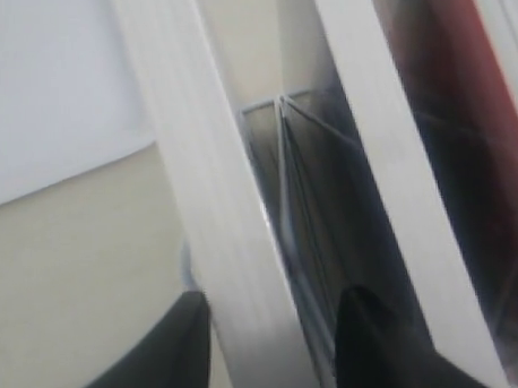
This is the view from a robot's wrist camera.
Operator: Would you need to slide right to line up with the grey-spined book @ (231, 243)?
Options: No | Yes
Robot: No
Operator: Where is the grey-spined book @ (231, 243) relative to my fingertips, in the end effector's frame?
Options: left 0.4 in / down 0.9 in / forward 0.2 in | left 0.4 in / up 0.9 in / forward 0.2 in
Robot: left 0.4 in / up 0.9 in / forward 0.2 in
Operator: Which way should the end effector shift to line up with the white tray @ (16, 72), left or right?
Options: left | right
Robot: left
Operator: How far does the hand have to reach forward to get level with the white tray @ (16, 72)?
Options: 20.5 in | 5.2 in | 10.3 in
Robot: 10.3 in
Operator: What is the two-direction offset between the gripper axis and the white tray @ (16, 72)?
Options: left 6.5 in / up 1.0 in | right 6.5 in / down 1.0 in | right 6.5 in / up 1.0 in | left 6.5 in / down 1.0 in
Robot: left 6.5 in / up 1.0 in
